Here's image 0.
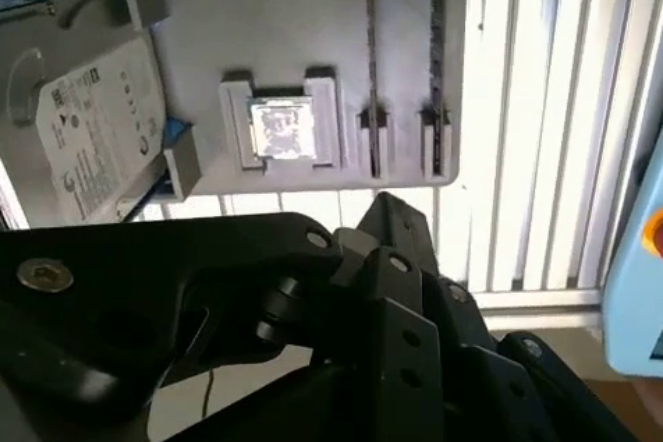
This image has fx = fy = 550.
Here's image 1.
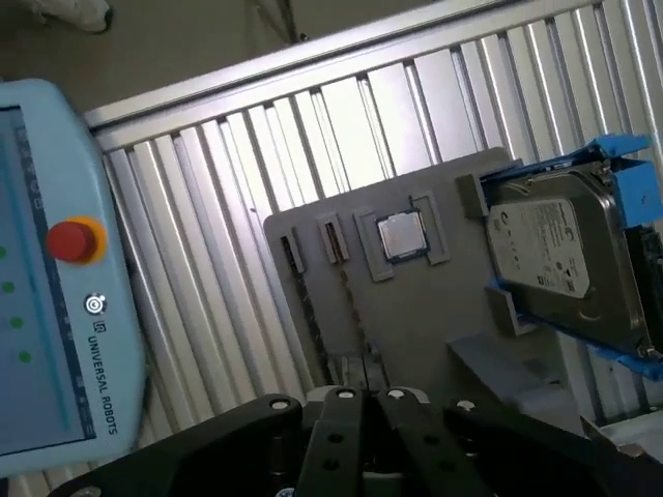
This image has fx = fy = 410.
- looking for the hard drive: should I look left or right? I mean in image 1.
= right
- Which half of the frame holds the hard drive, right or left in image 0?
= left
